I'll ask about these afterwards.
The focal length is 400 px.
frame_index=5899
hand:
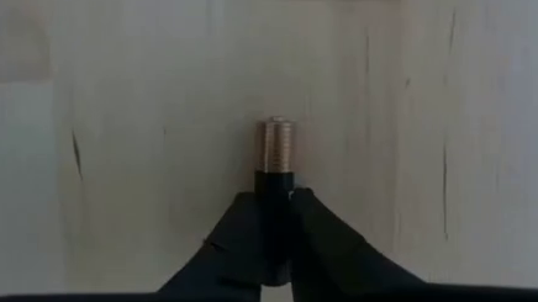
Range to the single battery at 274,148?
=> Approx. 9.8 centimeters
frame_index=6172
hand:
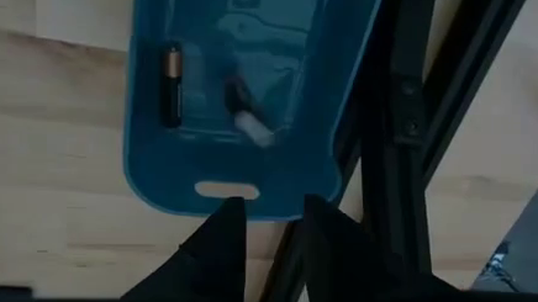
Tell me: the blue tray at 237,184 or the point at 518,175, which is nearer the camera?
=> The blue tray at 237,184
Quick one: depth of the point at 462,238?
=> Approx. 32.7 centimeters
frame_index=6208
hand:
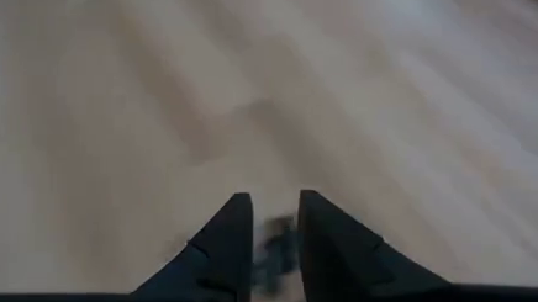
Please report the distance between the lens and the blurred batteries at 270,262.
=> Approx. 22.8 centimeters
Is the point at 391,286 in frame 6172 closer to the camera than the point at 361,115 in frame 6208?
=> Yes
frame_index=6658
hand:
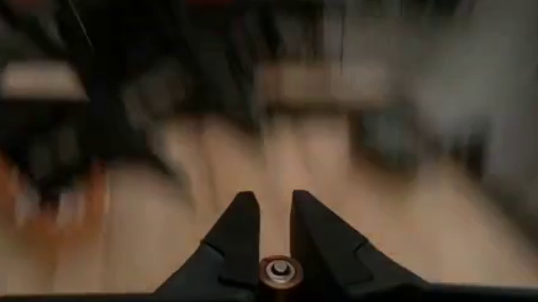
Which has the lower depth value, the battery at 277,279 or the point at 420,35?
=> The battery at 277,279
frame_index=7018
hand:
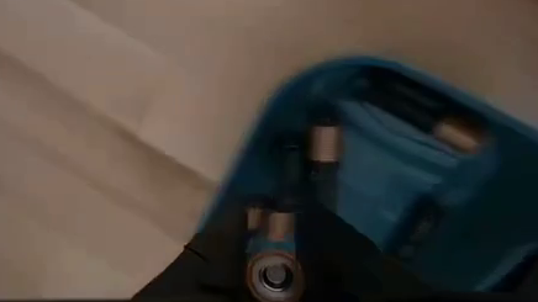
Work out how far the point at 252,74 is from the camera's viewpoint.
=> Approx. 17.6 centimeters
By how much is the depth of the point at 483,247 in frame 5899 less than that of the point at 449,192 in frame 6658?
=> 50.6 centimeters
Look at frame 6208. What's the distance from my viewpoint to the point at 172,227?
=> Approx. 23.9 centimeters
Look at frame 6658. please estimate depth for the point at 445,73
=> Approx. 333.1 centimeters
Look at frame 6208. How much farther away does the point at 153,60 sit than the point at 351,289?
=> Approx. 24.1 centimeters
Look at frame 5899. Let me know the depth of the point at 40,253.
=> Approx. 9.8 centimeters
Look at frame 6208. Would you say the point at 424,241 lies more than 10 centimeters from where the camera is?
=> Yes
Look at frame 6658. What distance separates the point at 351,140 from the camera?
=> Approx. 68.8 centimeters
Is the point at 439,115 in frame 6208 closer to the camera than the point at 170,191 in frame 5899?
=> No
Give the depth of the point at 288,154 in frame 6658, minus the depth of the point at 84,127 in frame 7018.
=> 42.2 centimeters
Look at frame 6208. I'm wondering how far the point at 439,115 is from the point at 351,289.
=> Approx. 24.7 centimeters
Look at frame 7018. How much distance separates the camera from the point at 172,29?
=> Approx. 17.3 centimeters
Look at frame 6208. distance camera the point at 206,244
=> Approx. 7.4 centimeters
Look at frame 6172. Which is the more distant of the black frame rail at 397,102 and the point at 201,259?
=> The black frame rail at 397,102
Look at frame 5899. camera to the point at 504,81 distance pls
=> Approx. 10.4 centimeters
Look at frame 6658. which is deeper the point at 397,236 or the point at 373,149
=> The point at 373,149
